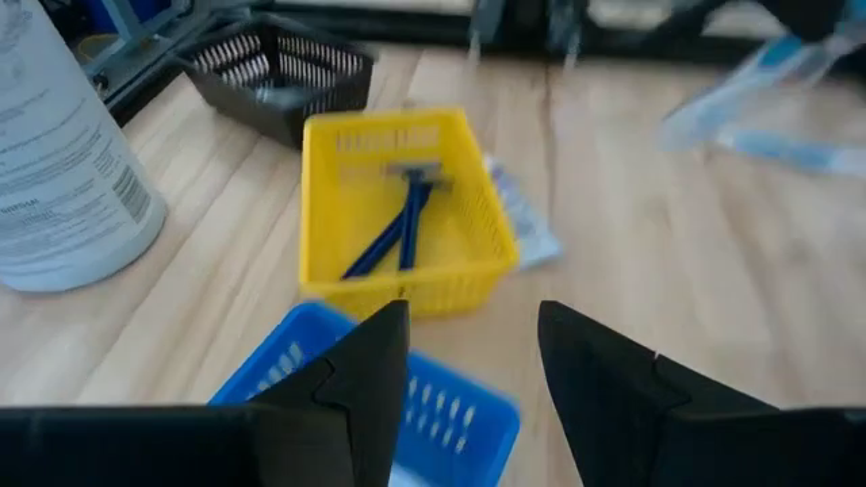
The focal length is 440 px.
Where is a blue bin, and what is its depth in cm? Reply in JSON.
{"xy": [462, 420], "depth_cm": 19.5}
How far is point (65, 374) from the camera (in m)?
0.241
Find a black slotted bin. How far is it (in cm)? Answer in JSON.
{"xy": [263, 53], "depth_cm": 44.8}
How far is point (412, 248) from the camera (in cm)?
28.6
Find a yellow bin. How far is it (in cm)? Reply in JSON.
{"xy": [356, 144], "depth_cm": 31.9}
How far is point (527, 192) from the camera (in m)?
0.347
